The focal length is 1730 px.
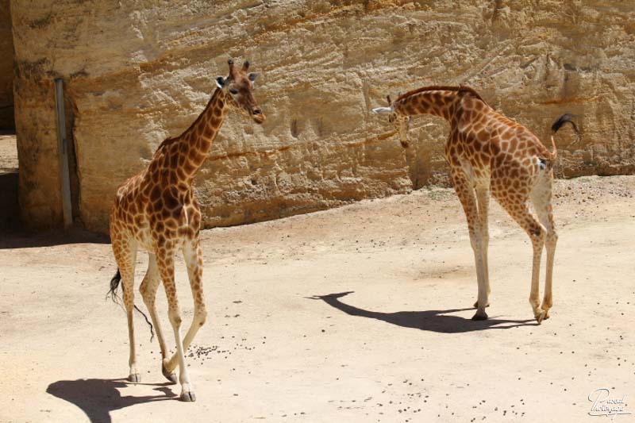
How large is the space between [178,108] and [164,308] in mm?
6599

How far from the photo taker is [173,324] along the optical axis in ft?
44.9

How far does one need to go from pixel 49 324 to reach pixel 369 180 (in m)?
9.29

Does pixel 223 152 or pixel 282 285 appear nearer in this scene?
pixel 282 285

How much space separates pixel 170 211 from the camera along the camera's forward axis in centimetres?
1359

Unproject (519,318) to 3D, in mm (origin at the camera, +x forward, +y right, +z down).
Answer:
(16923, 1973, 1046)

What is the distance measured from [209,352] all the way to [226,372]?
104cm

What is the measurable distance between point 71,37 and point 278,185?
3773mm

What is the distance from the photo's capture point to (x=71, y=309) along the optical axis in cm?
1908

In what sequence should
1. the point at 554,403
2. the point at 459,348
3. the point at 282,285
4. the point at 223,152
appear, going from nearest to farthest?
1. the point at 554,403
2. the point at 459,348
3. the point at 282,285
4. the point at 223,152

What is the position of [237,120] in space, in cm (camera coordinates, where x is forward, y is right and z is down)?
(2539, -117, -134)

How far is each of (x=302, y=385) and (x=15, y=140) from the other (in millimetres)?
23246

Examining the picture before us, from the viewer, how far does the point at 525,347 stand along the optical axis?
15.2 metres

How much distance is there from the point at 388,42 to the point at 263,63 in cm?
204

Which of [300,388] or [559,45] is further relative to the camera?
[559,45]

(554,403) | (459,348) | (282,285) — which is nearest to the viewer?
(554,403)

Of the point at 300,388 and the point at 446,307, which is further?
the point at 446,307

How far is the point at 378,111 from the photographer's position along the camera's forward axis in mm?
19922

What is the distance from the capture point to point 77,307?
19238 mm

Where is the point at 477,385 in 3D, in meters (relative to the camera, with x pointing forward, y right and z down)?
(13.59, 1.25, 1.36)

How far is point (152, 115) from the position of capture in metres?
25.0

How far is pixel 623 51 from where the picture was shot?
2743cm

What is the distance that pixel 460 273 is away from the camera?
20.2m
